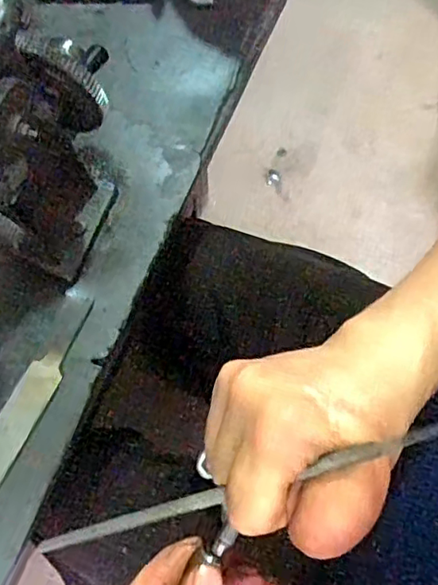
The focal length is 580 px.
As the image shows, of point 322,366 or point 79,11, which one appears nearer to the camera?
point 322,366

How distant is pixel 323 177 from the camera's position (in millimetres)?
1130

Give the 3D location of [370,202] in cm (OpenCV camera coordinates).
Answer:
(29.5, -17.7, 112.5)

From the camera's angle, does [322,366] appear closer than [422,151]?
Yes

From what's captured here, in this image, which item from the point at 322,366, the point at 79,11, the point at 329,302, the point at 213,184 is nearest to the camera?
the point at 322,366

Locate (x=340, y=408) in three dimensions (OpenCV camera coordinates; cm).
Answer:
(4.8, 4.6, 23.4)

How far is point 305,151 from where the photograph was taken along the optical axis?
3.722 feet

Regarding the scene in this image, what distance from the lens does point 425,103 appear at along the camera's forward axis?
1.176 metres

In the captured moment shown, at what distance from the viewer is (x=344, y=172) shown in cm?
113.5

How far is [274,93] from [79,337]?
853mm

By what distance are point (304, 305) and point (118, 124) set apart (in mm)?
261

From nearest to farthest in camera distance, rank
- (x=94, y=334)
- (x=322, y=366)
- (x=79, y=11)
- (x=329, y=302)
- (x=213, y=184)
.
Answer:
1. (x=322, y=366)
2. (x=94, y=334)
3. (x=79, y=11)
4. (x=329, y=302)
5. (x=213, y=184)

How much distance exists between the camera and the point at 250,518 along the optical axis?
23.0cm

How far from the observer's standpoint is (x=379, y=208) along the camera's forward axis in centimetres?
112.2

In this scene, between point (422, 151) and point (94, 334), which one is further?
point (422, 151)

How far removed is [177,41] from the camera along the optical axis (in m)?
0.489

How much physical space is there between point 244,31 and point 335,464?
40.6 centimetres

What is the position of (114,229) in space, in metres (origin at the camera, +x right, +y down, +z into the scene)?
(-0.079, -0.048, 0.430)

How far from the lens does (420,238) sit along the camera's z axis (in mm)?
1105

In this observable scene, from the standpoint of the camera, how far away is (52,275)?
0.413m

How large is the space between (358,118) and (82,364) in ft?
3.031

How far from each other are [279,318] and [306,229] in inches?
21.57

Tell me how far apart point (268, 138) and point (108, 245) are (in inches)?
30.17
